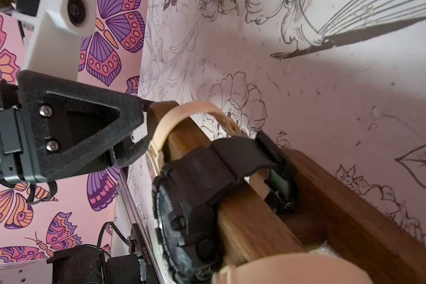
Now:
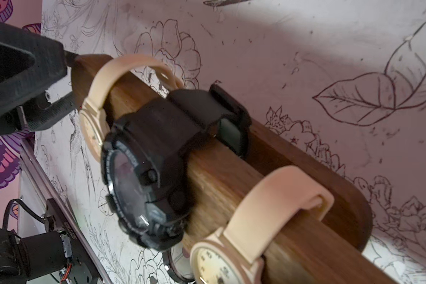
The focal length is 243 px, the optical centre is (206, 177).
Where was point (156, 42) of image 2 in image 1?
[226, 92]
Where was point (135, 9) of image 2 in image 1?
[210, 63]
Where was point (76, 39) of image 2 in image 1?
[163, 89]
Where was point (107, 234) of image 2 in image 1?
hidden
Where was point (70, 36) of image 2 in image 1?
[159, 87]
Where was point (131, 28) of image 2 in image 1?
[205, 80]
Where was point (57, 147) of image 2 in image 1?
[142, 179]
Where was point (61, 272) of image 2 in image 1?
out of view
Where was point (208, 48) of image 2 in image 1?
[274, 99]
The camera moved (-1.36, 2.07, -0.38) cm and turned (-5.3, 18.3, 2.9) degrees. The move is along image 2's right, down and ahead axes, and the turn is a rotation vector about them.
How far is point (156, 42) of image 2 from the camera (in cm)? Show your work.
Same point in image 1: (226, 92)
Lens distortion: small, but non-square pixels can throw off triangulation
Depth by eye ≈ 23.6 cm
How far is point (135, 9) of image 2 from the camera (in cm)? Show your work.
Same point in image 1: (210, 63)
Lens distortion: small, but non-square pixels can throw off triangulation
Depth by eye ≈ 25.3 cm
